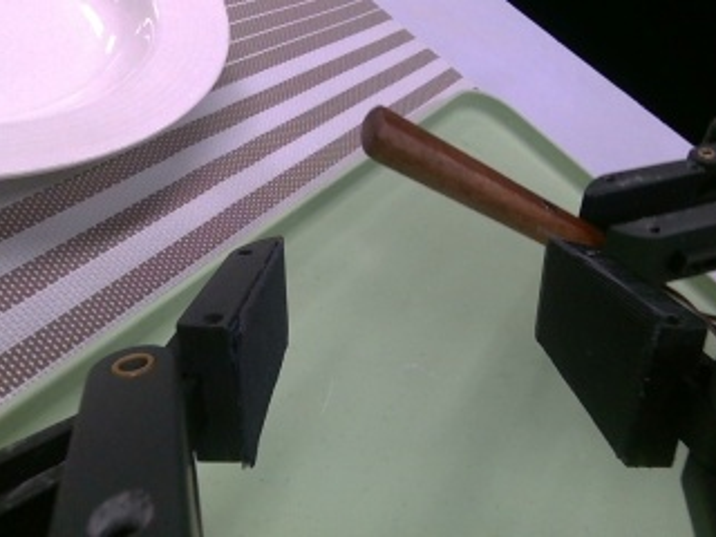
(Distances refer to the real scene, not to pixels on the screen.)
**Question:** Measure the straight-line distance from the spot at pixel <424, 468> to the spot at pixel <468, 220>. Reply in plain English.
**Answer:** It's about 13.6 cm.

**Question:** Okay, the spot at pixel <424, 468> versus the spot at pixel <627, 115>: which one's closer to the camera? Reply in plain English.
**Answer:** The spot at pixel <424, 468> is closer.

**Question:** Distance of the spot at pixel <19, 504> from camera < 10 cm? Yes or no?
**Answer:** Yes

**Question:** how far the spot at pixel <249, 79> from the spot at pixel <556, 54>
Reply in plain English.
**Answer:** About 31.1 cm.

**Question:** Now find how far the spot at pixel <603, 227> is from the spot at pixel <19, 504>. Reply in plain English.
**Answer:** Around 16.5 cm, point to point.

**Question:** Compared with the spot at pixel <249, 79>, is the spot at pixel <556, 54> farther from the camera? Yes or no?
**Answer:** Yes

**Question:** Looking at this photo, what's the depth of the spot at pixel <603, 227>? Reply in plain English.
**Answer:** 16.1 cm from the camera.

